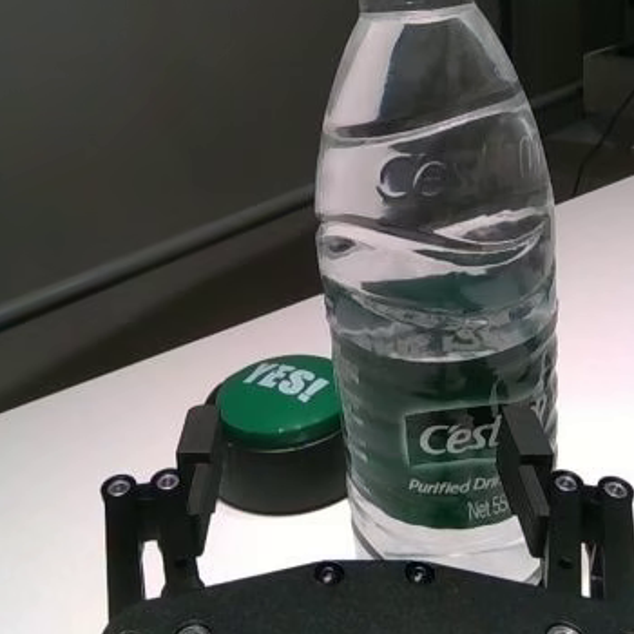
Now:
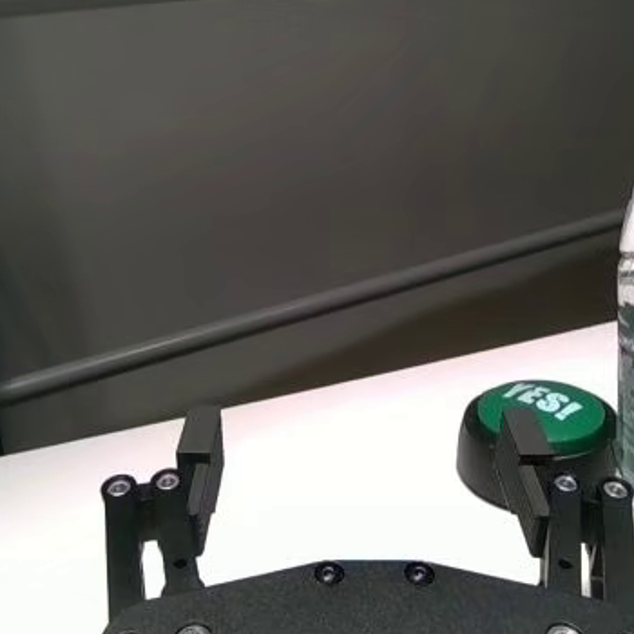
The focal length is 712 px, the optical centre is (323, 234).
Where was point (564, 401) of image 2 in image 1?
[309, 378]
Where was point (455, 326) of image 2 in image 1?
[238, 289]
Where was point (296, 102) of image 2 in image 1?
[27, 61]
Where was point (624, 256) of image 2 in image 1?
[320, 220]
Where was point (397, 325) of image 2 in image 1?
[176, 296]
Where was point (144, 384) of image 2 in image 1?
out of view
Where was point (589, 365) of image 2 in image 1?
hidden
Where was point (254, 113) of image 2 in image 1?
out of view
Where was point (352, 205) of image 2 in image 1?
[109, 173]
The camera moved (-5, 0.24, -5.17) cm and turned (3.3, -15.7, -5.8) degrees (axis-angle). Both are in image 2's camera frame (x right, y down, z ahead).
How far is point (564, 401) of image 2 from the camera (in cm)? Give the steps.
Match in image 1: (309, 378)
Lens distortion: small
With the camera's turn undone = (309, 378) rotated by (-3.3, 15.7, 5.8) degrees = (491, 434)
Disparity in x = 491 - 564 = -73 px
Pixels from centre = 491 - 323 = 168 px
Depth = (focal length · move right - pixels from centre · move ahead) / disparity = (712 · (-5) - 168 · (-5.17)) / (-73) = (-3560 - (-868.56)) / (-73) = -2691.44 / (-73) = 36.9 cm
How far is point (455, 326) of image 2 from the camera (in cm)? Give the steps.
Match in image 1: (238, 289)
Lens distortion: small
With the camera's turn undone = (238, 289) rotated by (-3.3, 15.7, 5.8) degrees = (427, 332)
Disparity in x = 427 - 455 = -28 px
Pixels from centre = 427 - 323 = 104 px
Depth = (focal length · move right - pixels from centre · move ahead) / disparity = (712 · (-5) - 104 · (-5.17)) / (-28) = (-3560 - (-537.68)) / (-28) = -3022.32 / (-28) = 107.9 cm
